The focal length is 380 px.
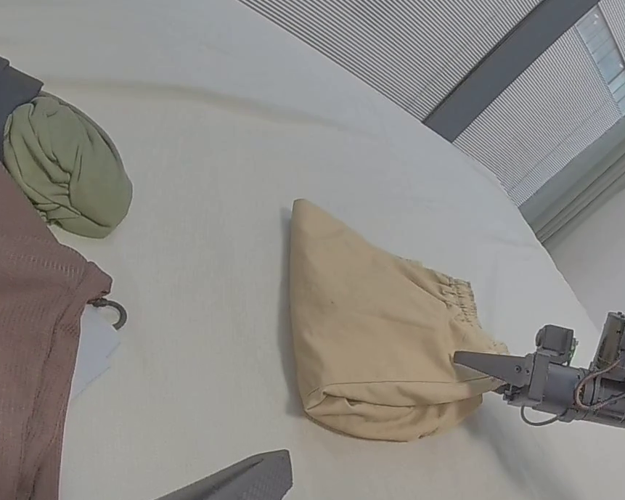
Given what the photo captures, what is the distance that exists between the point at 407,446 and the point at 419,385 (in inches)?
2.45

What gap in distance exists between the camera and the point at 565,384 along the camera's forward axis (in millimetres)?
297

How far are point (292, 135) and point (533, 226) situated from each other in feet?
5.519

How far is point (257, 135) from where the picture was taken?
544 mm

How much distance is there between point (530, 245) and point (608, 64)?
1031 millimetres

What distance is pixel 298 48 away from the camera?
39.02 inches

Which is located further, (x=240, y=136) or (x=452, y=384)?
(x=240, y=136)

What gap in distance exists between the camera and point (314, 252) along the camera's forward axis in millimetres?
394

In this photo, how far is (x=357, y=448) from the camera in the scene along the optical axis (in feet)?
0.972

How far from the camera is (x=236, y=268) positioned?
36.7 centimetres

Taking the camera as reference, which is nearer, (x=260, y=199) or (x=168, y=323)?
(x=168, y=323)

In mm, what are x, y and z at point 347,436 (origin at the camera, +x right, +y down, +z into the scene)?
(21, 155, 301)

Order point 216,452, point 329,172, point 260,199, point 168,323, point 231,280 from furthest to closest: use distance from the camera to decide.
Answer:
point 329,172 > point 260,199 > point 231,280 > point 168,323 > point 216,452

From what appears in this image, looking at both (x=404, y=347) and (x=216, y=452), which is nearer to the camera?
(x=216, y=452)

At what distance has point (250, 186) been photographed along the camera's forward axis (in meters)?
0.459

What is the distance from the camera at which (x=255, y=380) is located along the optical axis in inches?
11.73

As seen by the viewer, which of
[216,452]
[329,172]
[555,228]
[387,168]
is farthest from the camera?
[555,228]

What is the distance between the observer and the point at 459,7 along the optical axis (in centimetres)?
117.6

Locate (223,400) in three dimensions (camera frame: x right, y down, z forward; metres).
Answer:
(-0.069, 0.106, 0.273)

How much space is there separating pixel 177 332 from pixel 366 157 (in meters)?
0.544

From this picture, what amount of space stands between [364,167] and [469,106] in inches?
37.27

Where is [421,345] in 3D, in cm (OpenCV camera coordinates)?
(10.1, 9.3, 34.8)

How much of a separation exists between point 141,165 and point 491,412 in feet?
1.583
